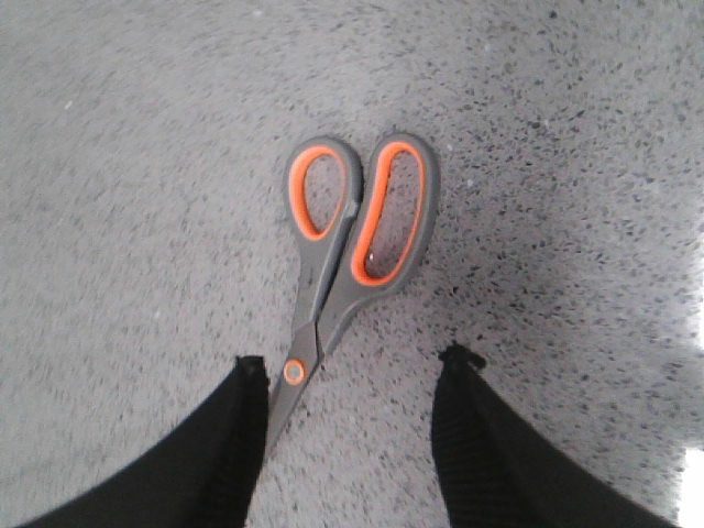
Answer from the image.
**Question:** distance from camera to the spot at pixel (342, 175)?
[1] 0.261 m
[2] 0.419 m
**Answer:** 1

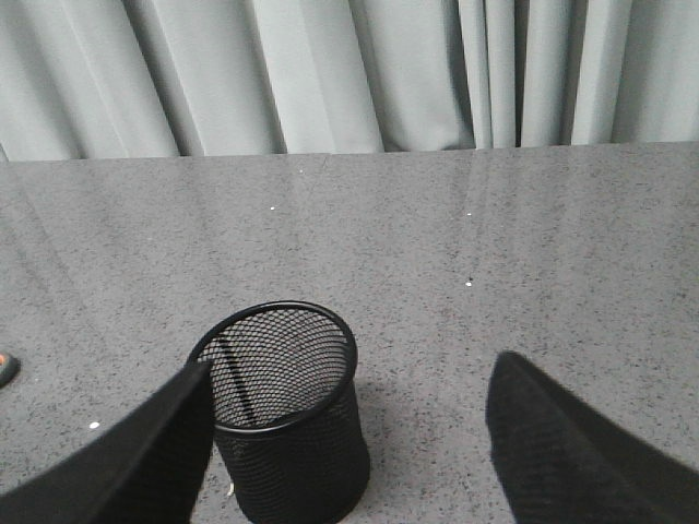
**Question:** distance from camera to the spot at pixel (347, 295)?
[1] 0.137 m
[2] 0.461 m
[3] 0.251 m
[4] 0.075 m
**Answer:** 2

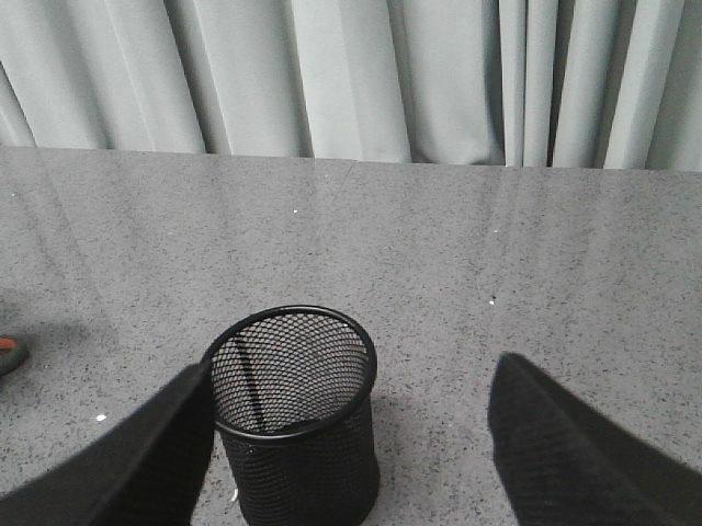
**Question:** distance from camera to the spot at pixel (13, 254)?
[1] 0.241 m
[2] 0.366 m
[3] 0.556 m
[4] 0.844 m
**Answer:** 3

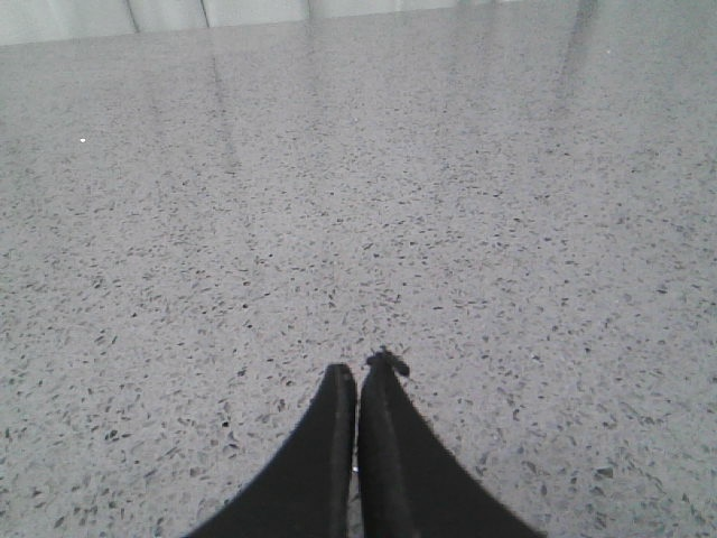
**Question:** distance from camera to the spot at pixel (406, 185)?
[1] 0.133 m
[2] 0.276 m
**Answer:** 2

